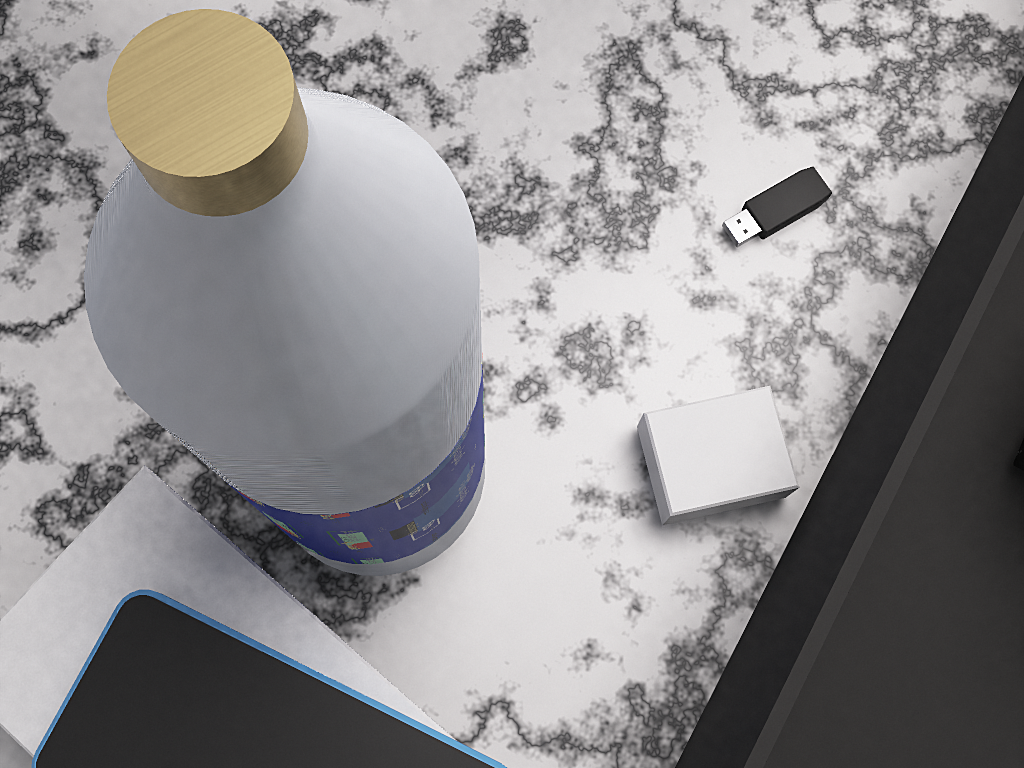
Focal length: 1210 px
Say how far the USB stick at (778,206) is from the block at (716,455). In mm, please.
118 mm
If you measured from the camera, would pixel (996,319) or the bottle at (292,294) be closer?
the bottle at (292,294)
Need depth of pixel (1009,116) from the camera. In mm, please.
523 mm
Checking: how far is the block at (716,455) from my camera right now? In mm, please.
473 mm
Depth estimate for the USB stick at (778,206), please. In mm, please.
518 mm
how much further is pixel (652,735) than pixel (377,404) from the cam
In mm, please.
213 mm
